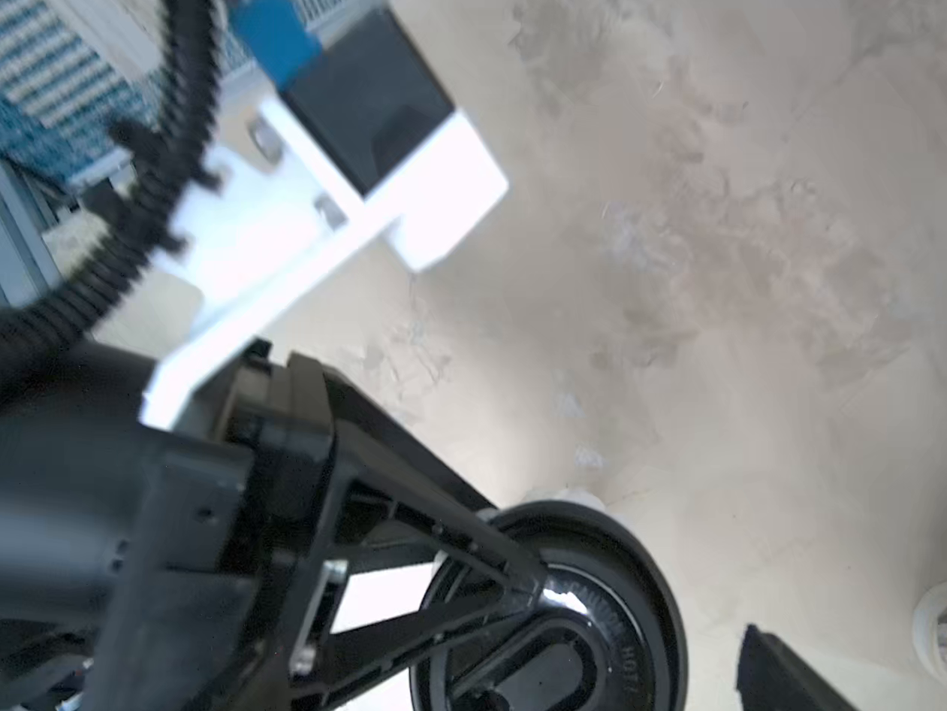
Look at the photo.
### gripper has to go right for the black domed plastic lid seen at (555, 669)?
yes

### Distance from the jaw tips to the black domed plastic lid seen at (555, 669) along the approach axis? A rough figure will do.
4cm

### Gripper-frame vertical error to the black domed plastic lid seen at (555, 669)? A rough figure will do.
5cm down

